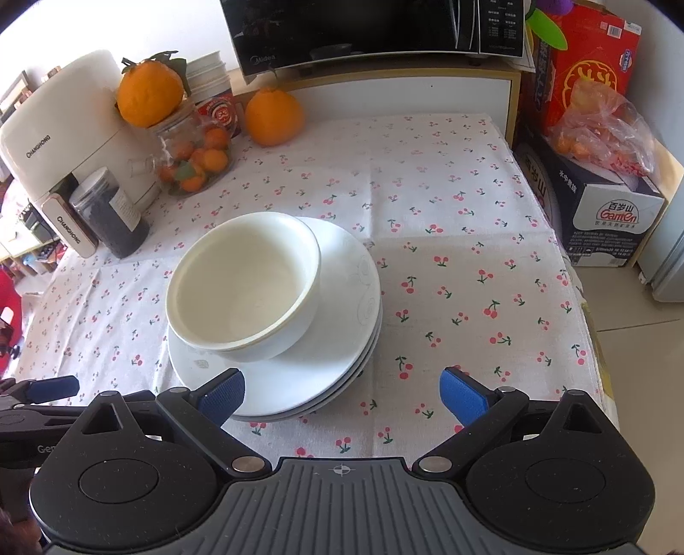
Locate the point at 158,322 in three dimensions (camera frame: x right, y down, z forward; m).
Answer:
(-0.198, 0.030, 0.301)

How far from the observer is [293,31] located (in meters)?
0.348

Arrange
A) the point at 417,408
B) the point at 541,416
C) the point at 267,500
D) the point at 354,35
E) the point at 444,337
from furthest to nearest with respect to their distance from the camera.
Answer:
the point at 354,35, the point at 444,337, the point at 417,408, the point at 541,416, the point at 267,500

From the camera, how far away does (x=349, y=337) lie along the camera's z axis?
20.7cm

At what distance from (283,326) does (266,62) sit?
1.446ft

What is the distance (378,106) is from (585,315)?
1.523 ft

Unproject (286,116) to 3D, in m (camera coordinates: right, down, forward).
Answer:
(-0.088, -0.275, 0.431)

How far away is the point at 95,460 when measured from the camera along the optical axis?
0.047 meters

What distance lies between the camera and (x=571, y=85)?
16.92 inches

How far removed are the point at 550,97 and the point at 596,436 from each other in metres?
0.733

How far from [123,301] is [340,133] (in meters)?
0.402

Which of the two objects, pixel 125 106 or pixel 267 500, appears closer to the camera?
pixel 267 500

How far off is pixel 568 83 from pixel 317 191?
1.962 feet

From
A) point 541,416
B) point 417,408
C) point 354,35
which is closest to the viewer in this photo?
point 541,416

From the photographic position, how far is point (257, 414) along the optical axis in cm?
19.2

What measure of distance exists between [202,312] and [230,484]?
0.189 metres

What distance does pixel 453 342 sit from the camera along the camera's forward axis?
0.793 feet

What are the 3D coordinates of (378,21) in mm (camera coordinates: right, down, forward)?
(51, -396, 333)

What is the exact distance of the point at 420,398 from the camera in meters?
0.220

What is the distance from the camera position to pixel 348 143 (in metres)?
0.440

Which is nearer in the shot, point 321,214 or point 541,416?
point 541,416

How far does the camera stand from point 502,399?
0.272 feet
